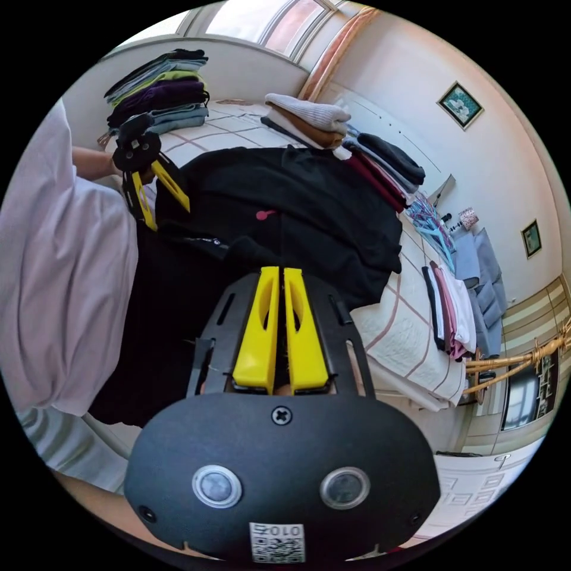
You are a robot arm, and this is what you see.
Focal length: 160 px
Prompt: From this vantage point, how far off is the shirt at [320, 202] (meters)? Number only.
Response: 0.362

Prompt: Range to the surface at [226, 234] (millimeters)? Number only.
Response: 286

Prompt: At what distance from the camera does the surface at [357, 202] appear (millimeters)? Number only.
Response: 465

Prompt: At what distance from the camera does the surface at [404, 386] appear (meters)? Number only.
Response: 0.408

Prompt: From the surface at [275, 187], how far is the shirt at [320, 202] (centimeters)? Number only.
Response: 11.4

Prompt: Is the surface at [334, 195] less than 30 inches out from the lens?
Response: yes

